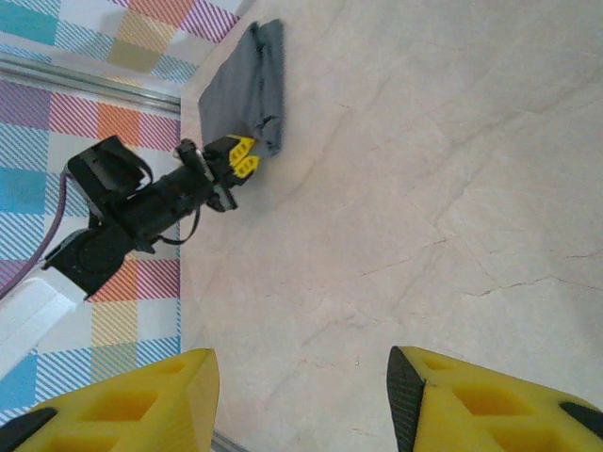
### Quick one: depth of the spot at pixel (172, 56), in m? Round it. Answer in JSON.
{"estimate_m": 0.74}

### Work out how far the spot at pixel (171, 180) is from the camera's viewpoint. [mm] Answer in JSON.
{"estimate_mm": 447}

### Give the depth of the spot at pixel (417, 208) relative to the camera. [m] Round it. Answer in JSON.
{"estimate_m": 0.34}

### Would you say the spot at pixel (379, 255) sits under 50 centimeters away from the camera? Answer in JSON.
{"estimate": true}

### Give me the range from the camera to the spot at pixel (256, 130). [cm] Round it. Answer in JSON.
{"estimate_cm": 51}

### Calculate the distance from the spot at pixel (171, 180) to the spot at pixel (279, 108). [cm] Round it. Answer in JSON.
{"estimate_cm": 18}

